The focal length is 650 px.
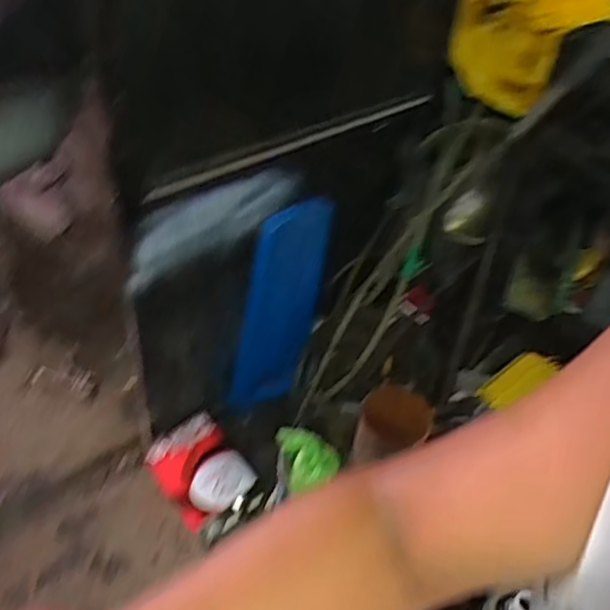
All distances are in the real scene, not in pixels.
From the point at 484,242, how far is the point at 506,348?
31.4cm

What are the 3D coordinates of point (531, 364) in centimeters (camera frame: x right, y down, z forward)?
(50.9, 13.4, 145.1)

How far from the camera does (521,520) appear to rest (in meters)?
0.301

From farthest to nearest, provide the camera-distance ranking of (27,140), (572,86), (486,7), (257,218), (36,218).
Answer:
(36,218), (27,140), (486,7), (257,218), (572,86)

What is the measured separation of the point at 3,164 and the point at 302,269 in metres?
0.896

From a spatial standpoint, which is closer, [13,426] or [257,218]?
[257,218]

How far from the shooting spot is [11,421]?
183.8 cm

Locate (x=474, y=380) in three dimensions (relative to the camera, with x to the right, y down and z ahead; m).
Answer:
(0.425, 0.190, 1.616)

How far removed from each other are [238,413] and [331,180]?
64.8 cm

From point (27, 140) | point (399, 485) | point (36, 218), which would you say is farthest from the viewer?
point (36, 218)

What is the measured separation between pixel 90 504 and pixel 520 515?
1.432 metres

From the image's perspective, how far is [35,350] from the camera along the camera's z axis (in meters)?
1.754

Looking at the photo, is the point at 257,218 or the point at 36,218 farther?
the point at 36,218

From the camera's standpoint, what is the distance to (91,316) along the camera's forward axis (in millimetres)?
1785

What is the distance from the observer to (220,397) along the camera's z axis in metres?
1.645

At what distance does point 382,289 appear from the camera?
4.948ft

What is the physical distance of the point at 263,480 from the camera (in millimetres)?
1754

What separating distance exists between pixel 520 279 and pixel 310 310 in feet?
1.671

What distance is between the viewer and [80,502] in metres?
1.544

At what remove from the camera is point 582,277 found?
4.429 feet

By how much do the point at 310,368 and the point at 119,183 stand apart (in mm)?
762

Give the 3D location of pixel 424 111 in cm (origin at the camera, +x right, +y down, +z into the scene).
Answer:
(25.2, -41.0, 136.8)

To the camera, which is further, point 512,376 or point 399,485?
point 512,376
